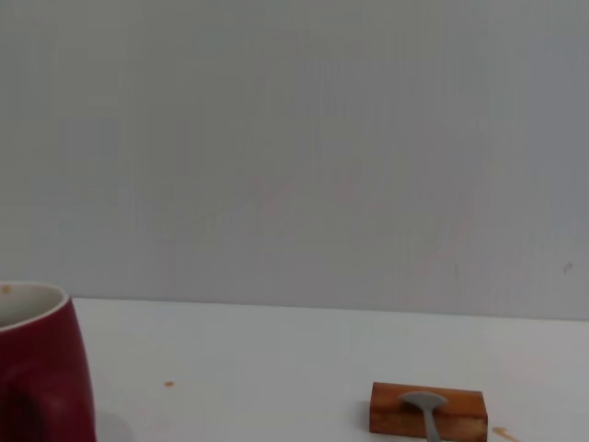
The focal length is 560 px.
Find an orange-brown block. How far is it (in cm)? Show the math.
Position in the image: (461, 419)
Edge pixels: (369, 407), (487, 418)
Apparent span = √((487 - 369)² + (418 - 407)²) = 119 px
Physical span ≈ 6.2 cm
Distance from the camera = focal length · physical span / apparent span = 560 · 6.2 / 119 = 29.2 cm
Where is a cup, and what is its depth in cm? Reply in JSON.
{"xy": [46, 389], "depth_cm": 21.1}
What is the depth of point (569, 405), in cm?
34.0
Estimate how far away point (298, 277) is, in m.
0.504
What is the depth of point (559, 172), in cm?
45.3
